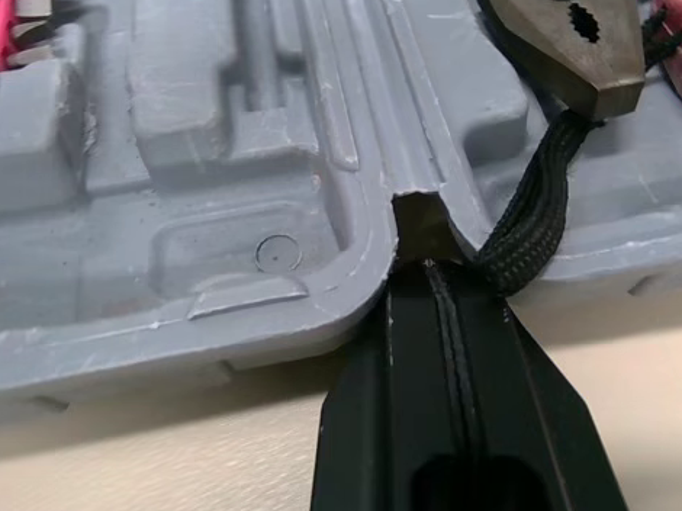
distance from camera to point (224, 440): 8.6 cm
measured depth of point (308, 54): 10.3 cm
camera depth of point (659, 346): 8.8 cm
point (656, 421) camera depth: 8.3 cm
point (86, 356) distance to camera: 7.4 cm
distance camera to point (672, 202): 9.5 cm
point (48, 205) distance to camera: 10.2 cm
